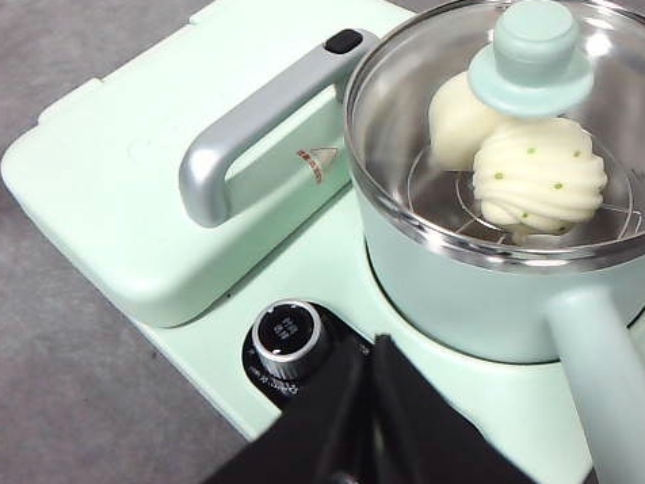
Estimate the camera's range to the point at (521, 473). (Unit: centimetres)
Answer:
About 7.5 centimetres
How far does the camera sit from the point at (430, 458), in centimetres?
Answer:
About 7.9 centimetres
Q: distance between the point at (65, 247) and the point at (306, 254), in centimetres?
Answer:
About 12.8 centimetres
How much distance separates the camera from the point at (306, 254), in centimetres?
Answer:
About 33.6 centimetres
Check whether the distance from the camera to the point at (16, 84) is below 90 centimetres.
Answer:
Yep
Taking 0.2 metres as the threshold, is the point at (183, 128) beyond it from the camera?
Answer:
Yep
